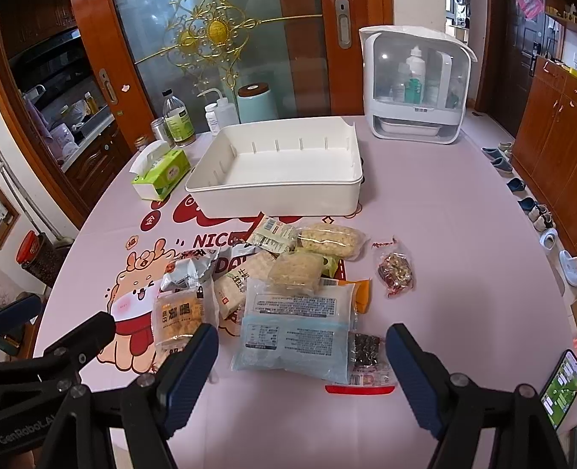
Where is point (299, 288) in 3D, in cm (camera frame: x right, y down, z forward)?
(1.3, 6.5, 31.2)

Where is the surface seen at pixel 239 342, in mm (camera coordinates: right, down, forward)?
(-65, 138, 312)

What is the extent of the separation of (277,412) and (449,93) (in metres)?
0.72

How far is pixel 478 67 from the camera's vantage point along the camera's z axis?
6.655 feet

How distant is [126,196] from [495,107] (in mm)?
3616

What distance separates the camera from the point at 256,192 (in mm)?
432

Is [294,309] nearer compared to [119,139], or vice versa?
[294,309]

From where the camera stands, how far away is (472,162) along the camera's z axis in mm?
529

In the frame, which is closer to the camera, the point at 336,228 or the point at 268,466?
the point at 268,466

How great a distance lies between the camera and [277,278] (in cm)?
32.5

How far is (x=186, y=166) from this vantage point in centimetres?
63.5

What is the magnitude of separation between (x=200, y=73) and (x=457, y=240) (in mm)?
837

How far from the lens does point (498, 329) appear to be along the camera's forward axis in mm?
276

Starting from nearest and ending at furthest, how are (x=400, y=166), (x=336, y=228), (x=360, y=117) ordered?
(x=336, y=228) < (x=400, y=166) < (x=360, y=117)

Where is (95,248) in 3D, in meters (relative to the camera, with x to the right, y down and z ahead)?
(-0.496, 0.023, 0.532)

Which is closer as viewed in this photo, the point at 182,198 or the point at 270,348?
the point at 270,348

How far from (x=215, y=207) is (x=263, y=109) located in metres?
0.35

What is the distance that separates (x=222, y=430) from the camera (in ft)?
0.85

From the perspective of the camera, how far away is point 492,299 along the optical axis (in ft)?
1.01

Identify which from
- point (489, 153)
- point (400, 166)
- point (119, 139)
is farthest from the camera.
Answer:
point (489, 153)

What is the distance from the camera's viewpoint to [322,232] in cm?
39.4

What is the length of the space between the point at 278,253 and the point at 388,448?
32.3cm

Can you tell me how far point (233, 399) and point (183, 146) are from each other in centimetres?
74.6
